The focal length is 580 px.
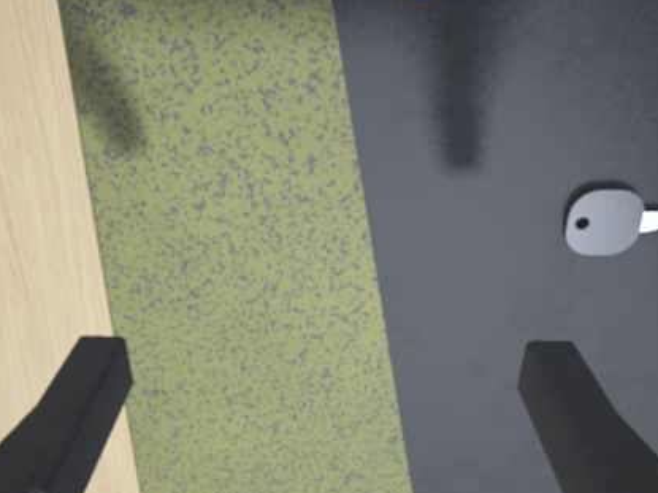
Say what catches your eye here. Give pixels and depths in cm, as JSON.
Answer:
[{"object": "key", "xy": [623, 219], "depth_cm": 16.6}]

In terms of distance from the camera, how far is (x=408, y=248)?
0.178 metres

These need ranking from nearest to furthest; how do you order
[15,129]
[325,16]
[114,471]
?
[325,16], [15,129], [114,471]

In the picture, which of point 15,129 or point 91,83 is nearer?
point 91,83

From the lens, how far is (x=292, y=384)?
20.5cm

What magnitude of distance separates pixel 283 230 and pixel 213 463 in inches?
4.19

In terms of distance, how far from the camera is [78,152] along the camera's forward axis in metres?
0.854

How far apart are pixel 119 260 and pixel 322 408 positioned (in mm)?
87

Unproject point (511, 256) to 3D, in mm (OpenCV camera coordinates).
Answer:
(55, 3, 177)

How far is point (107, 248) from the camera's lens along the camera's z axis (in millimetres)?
184

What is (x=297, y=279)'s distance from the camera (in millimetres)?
185

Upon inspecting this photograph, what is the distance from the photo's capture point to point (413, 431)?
0.693 feet

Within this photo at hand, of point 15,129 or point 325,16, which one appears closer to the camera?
point 325,16

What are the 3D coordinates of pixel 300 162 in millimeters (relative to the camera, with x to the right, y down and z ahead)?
(-8, -24, 168)

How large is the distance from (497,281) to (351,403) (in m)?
0.068

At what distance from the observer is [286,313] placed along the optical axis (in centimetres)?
19.1

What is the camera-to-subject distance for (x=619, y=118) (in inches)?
6.17

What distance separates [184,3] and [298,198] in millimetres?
60
